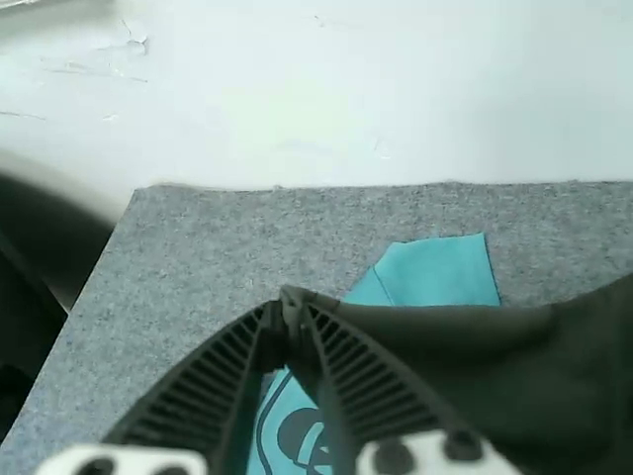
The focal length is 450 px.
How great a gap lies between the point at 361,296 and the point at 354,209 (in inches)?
3.23

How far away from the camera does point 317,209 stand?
1.344ft

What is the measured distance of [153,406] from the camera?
0.09m

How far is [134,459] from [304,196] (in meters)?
0.35

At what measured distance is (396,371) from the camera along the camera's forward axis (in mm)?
97

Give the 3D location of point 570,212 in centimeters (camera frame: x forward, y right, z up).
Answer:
(36.7, 21.3, 1.7)

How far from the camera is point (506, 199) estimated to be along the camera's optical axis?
37.9cm

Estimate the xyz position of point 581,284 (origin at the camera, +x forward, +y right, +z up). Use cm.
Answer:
(34.9, 21.1, -3.9)

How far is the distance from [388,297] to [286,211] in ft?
0.40

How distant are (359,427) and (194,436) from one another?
0.03 meters

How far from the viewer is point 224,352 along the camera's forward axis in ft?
0.35

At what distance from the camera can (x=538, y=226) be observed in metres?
0.37

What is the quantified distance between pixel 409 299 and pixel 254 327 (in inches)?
10.32

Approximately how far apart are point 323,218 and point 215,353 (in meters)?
0.31

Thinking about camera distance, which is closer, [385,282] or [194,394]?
[194,394]

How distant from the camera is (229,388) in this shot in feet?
0.32

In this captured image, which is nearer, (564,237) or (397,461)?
(397,461)

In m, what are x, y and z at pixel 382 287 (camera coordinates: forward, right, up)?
(0.369, 0.062, -0.044)

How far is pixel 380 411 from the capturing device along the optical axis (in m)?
0.09

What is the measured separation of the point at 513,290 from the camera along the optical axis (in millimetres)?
355
